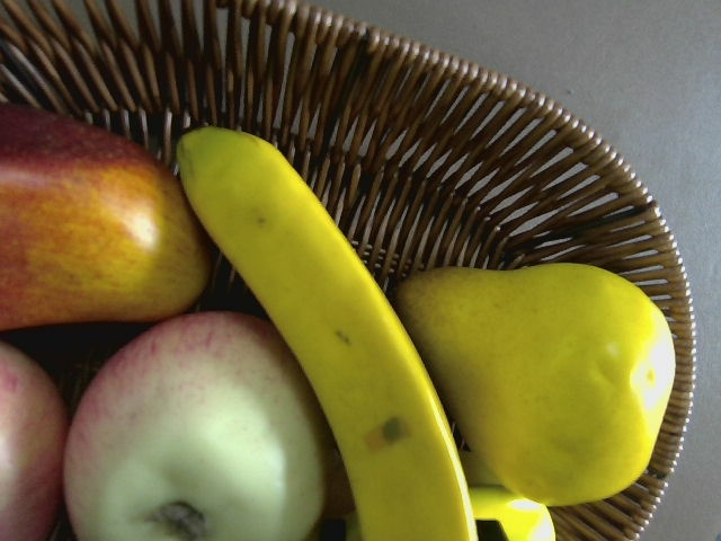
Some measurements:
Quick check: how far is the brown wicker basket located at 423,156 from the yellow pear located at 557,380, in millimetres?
88 millimetres
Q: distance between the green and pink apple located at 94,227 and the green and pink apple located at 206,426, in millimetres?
57 millimetres
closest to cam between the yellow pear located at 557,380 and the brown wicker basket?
the yellow pear
